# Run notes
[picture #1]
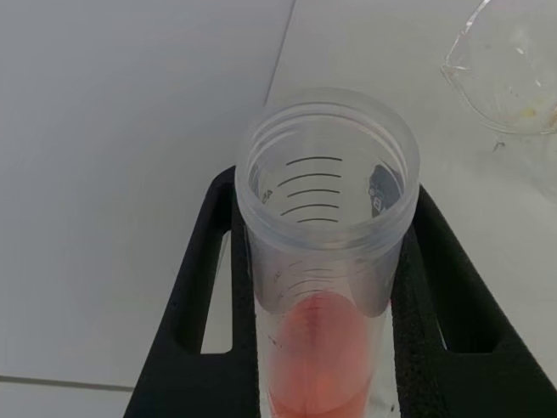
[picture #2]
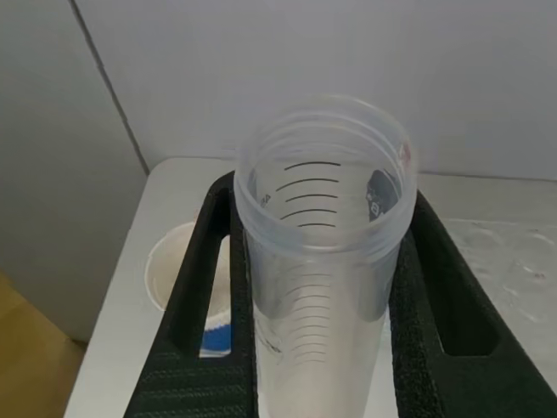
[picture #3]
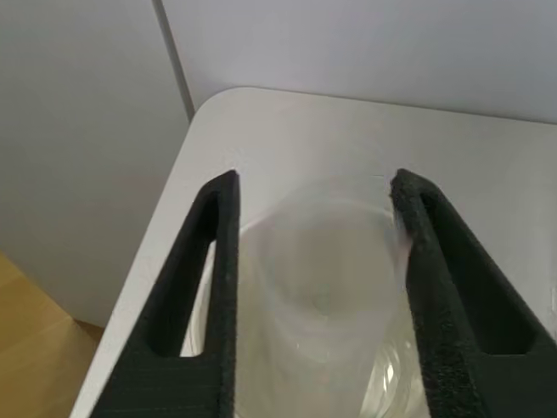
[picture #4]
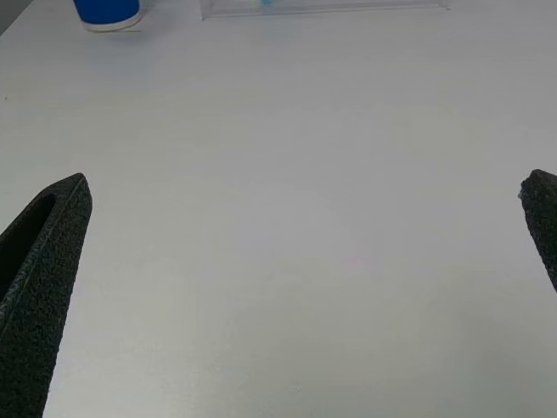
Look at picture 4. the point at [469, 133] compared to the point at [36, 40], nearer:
point at [469, 133]
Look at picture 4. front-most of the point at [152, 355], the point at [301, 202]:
point at [152, 355]
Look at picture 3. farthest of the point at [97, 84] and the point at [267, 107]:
point at [97, 84]
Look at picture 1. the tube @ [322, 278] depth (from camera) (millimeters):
104
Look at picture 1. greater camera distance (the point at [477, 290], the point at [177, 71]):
point at [177, 71]
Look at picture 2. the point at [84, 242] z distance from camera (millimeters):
816
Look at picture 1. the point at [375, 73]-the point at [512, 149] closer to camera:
point at [512, 149]
